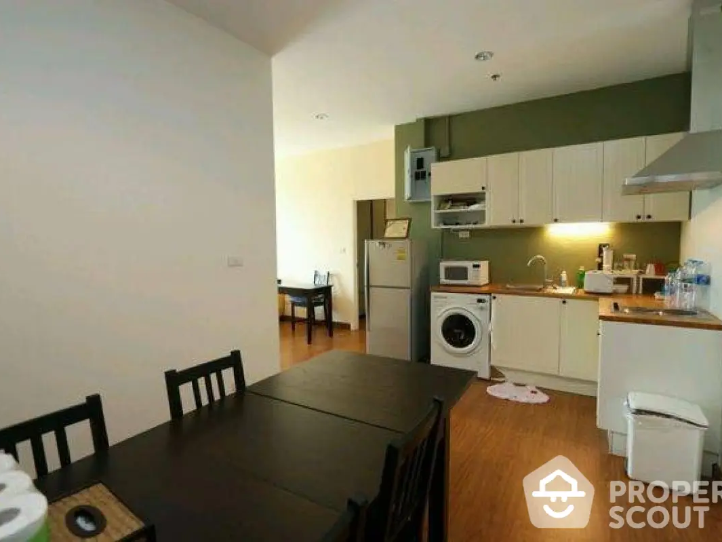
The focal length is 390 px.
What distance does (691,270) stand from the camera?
2606 millimetres

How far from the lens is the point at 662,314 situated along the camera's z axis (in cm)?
241

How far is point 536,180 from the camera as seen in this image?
364 centimetres

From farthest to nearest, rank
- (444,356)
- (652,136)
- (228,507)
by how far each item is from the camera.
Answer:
(444,356)
(652,136)
(228,507)

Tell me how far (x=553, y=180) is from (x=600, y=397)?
2.01 meters

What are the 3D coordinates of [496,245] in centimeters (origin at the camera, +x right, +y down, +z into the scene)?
(149, -28, 422)

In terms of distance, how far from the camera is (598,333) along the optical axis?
318cm

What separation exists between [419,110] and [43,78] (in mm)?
3263

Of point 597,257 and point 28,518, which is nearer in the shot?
point 28,518

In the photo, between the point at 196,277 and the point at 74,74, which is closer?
the point at 74,74

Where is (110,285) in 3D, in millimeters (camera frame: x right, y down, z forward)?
(-1353, 77, 2154)

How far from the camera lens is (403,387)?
164cm

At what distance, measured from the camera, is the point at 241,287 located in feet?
9.44

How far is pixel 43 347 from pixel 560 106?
4407mm

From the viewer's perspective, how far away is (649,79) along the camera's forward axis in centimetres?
335

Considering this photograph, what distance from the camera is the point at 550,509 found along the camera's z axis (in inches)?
77.8

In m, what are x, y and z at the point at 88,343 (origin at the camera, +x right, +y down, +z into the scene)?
(-1.42, 0.38, 2.08)

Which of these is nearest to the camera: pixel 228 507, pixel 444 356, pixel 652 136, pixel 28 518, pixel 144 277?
pixel 28 518

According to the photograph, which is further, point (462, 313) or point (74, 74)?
point (462, 313)

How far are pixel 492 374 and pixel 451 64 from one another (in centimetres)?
282

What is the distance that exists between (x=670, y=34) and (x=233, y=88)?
3072 millimetres

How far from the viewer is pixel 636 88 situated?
3.41 meters

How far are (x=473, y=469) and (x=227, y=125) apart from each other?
2755mm
